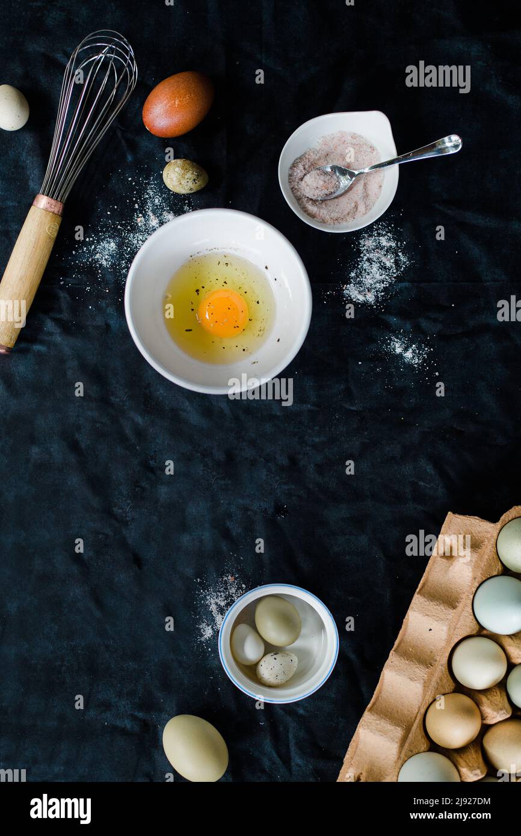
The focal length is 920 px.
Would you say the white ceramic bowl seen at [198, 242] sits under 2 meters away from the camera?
yes
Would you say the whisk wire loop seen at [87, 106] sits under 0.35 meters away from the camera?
no
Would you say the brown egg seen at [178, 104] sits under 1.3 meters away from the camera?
yes
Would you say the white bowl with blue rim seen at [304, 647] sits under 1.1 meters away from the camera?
yes
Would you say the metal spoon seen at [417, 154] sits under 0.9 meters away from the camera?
yes
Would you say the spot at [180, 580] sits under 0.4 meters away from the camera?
no
